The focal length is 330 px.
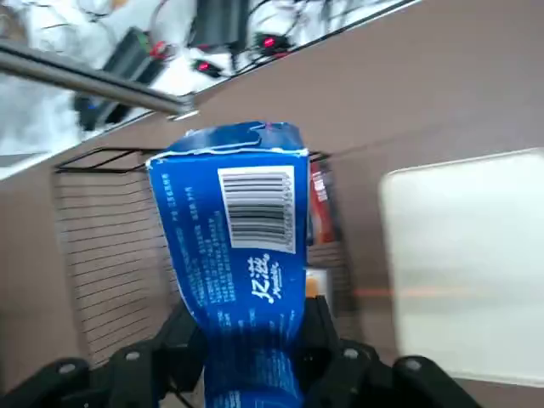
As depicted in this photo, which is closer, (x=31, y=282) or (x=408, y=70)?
(x=408, y=70)

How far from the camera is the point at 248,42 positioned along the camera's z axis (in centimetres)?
73.0

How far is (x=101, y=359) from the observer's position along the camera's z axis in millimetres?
1058

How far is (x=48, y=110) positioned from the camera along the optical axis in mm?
1112

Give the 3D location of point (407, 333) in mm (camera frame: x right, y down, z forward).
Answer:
(251, 238, 617)

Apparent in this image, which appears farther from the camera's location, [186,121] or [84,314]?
[84,314]

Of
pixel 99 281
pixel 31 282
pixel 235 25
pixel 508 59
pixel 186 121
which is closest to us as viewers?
pixel 508 59

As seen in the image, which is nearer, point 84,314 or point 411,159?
point 411,159

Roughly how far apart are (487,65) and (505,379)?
523mm

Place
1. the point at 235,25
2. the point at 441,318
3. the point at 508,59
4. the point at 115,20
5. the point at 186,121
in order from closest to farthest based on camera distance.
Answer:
the point at 508,59, the point at 441,318, the point at 235,25, the point at 186,121, the point at 115,20

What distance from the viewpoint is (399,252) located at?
61.4cm

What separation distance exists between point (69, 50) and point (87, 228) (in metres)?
0.565

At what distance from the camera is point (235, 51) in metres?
0.748

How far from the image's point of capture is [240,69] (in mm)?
752

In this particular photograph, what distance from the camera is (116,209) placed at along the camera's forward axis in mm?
981

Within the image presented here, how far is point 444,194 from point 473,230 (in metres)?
0.077

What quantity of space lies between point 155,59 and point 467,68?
71.3 centimetres

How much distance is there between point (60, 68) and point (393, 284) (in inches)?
27.91

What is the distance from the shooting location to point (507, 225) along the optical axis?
1.750 ft

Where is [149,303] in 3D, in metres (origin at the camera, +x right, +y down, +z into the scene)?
(-0.360, 0.277, 0.939)

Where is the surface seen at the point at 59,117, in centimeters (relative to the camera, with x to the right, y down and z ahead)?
(-72.1, -30.0, 109.0)

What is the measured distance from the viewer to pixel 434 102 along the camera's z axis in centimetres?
57.3

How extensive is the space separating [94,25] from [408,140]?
95.6 centimetres
